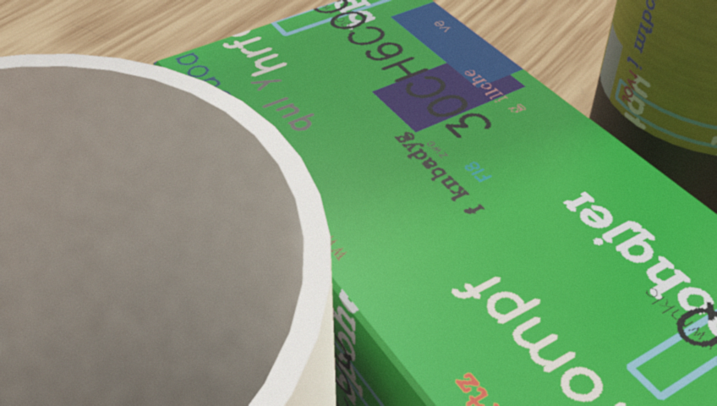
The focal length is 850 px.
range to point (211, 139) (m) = 0.122
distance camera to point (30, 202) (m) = 0.141
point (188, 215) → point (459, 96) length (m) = 0.062
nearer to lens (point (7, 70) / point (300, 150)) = point (7, 70)
